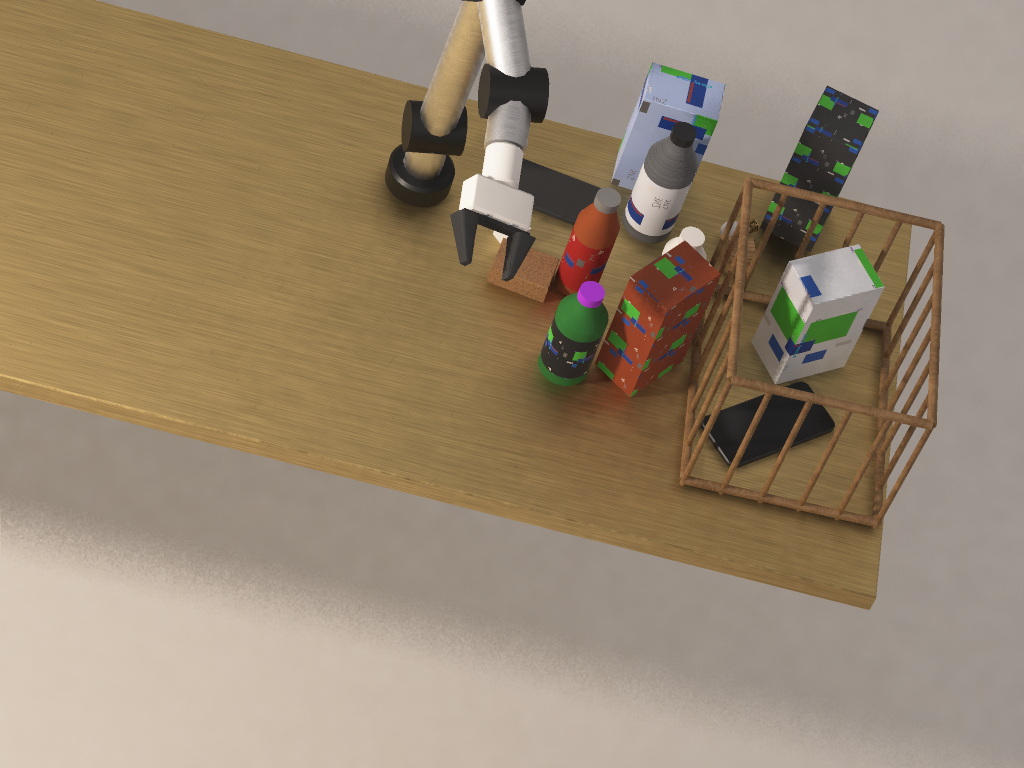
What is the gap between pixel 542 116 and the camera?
3749mm

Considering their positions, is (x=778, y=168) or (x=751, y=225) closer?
(x=751, y=225)

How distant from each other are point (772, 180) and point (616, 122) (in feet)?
3.715

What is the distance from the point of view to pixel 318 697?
180.95 inches

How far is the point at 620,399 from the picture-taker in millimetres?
3973

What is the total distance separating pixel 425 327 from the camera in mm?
3971

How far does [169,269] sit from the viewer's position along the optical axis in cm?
393.7

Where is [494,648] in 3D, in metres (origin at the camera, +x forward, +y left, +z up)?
(4.707, 0.025, -0.374)

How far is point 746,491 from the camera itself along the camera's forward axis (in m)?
3.918

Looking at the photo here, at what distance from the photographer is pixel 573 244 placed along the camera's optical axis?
3.985 m

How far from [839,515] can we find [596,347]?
0.349 metres

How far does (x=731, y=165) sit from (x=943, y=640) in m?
0.902

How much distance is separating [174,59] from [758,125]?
59.71 inches

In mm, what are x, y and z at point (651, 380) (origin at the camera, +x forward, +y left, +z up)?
(3990, -167, 4)

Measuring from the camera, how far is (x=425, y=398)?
3.910 m

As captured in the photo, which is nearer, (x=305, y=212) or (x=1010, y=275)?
(x=305, y=212)

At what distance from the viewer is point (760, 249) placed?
4.024 m

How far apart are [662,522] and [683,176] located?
43.9 cm

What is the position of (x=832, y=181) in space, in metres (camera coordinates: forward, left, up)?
(4.069, -0.392, 0.247)

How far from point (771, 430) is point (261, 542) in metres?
1.009

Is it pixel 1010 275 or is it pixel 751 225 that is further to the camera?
pixel 1010 275
